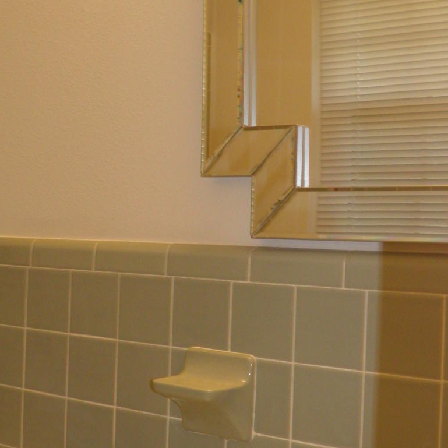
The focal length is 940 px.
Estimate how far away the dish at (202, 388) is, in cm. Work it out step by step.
Edges: (149, 383), (255, 382)
Actual size: about 15.6 cm
Apparent size = sqrt((255 - 149)^2 + (383 - 382)^2) = 106 px
Distance from the camera = focal length * actual size / apparent size = 940 * 15.6 / 106 = 138.3 cm
